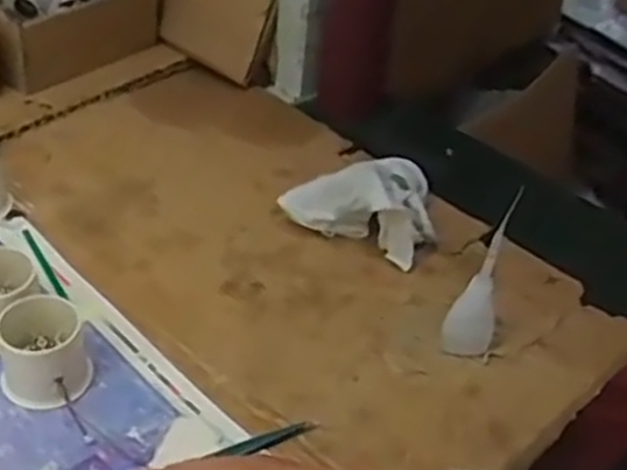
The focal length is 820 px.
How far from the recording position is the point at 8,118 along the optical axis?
739 mm

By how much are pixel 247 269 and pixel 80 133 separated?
0.730 ft

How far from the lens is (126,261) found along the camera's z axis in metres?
0.628

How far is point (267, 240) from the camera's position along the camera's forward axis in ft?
2.182

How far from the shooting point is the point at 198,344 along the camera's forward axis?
22.26 inches

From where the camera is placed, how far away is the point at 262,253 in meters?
0.650

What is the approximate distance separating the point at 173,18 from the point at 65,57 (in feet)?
0.554

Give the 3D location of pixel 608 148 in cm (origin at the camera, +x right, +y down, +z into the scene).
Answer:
(46.7, -13.6, 131.9)

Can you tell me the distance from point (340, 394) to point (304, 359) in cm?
4.2

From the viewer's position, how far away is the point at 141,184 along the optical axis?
0.696 m

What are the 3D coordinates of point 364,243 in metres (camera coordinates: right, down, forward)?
(0.042, 0.007, 0.676)

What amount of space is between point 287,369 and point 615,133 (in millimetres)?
922

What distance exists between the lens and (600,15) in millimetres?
2628

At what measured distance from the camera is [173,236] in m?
0.660

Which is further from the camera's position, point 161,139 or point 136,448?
point 161,139

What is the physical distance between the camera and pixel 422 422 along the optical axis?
52.9cm

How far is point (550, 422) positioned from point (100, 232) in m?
0.364

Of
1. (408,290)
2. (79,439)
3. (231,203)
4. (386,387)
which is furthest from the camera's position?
(231,203)

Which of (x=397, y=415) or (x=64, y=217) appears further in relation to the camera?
(x=64, y=217)

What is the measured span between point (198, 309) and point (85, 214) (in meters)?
0.136

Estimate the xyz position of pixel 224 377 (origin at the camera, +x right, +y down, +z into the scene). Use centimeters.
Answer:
(-6.0, 9.6, 54.5)

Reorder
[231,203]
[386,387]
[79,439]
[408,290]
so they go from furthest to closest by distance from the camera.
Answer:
[231,203] > [408,290] > [386,387] > [79,439]

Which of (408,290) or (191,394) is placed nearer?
(191,394)
